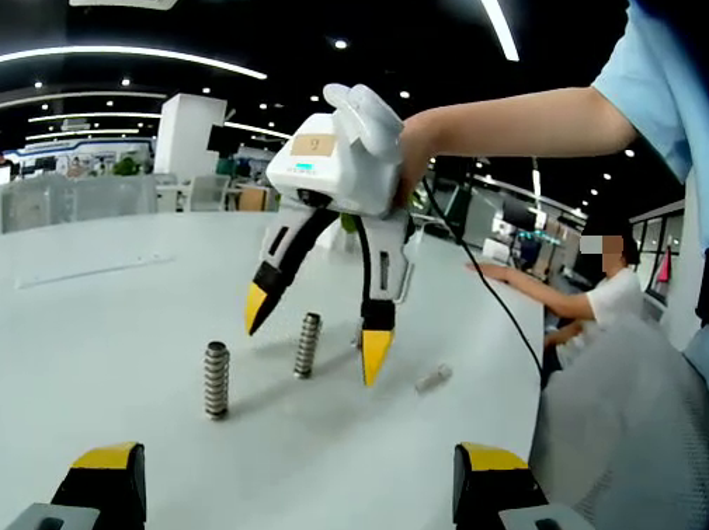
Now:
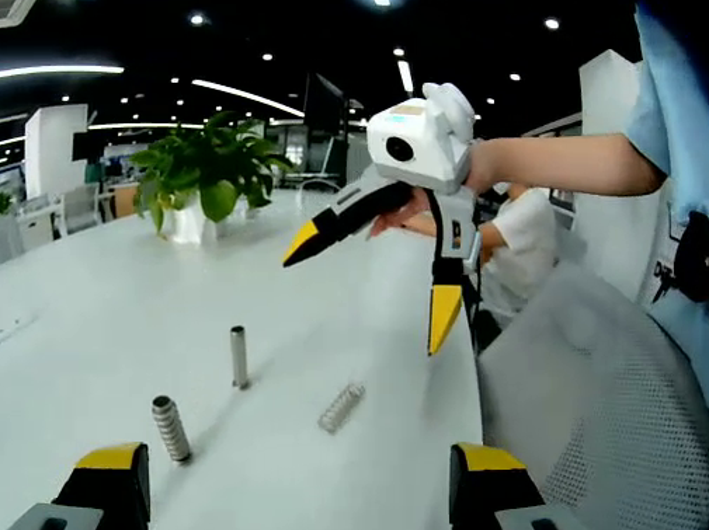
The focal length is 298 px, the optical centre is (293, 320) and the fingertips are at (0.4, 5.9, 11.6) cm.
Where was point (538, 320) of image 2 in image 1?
[591, 358]
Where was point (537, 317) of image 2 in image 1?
[591, 356]
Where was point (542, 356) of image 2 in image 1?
[590, 388]
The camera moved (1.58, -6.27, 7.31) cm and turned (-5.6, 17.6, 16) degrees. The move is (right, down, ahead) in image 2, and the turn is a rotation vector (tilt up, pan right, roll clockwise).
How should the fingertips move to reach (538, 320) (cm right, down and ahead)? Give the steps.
Match in image 1: (591, 358)
Lens distortion: too large to triangulate
Depth by eye ≈ 21.9 cm
Right of the camera ≈ 24.1 cm
Down from the camera ≈ 0.0 cm
From the fingertips = (right, down, depth) - fingertips = (24.1, 0.0, 21.9) - (0.4, 5.9, 11.6) = (23.7, -5.9, 10.3) cm
If I closed now, would that point be between the fingertips? no
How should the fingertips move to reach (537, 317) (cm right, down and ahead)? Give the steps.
Match in image 1: (591, 356)
Lens distortion: too large to triangulate
Depth by eye ≈ 22.3 cm
Right of the camera ≈ 24.3 cm
Down from the camera ≈ -0.3 cm
From the fingertips = (right, down, depth) - fingertips = (24.3, -0.3, 22.3) - (0.4, 5.9, 11.6) = (23.9, -6.2, 10.7) cm
If I closed now, would that point be between the fingertips? no
